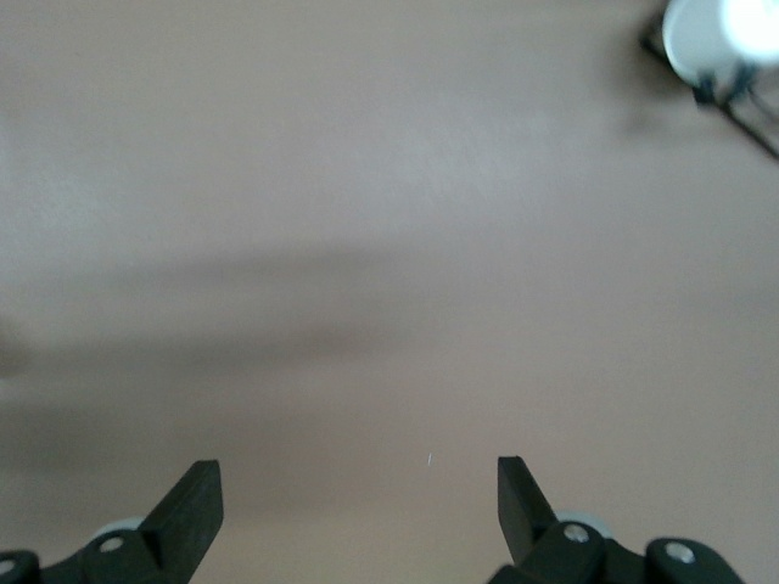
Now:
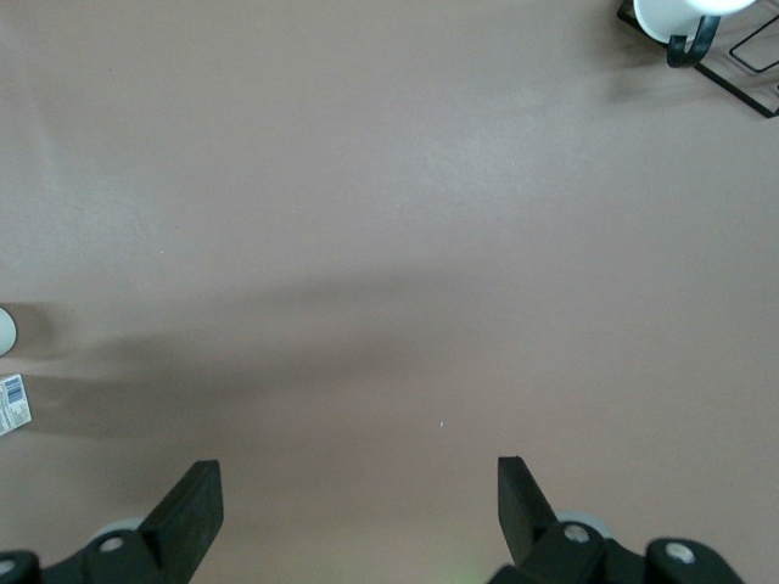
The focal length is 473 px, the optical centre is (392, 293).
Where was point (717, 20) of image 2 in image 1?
[753, 63]
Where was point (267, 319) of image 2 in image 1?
[241, 336]
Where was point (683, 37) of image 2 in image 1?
[712, 76]
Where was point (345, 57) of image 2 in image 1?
[346, 57]
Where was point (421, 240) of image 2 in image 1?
[416, 262]
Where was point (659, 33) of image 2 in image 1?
[687, 69]
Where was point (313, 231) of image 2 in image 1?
[298, 245]
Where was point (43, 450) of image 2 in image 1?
out of view
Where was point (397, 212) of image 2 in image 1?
[392, 231]
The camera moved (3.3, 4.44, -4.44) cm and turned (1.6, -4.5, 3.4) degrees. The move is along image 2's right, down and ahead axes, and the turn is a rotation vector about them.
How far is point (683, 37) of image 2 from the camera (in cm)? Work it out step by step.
Match in image 1: (712, 76)
Lens distortion: small
With the camera's turn undone = (712, 76) rotated by (-1.6, 4.5, -3.4) degrees = (750, 59)
Shift in x = 750 - 683 = 67 px
Pixels from centre = 750 - 392 = 358 px
Depth = (focal length · move right - pixels from centre · move ahead) / shift = (473 · 3.3 - 358 · (-4.44)) / 67 = (1560.9 - (-1589.52)) / 67 = 3150.42 / 67 = 47.0 cm
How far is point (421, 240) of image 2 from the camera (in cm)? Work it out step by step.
Match in image 1: (416, 262)
Lens distortion: small
With the camera's turn undone = (416, 262) rotated by (-1.6, 4.5, -3.4) degrees = (452, 273)
Shift in y = 273 - 240 = 33 px
Pixels from centre = 273 - 293 = -20 px
Depth = (focal length · move down - pixels from centre · move ahead) / shift = (473 · 4.44 - (-20) · (-4.44)) / 33 = (2100.12 - 88.8) / 33 = 2011.32 / 33 = 60.9 cm
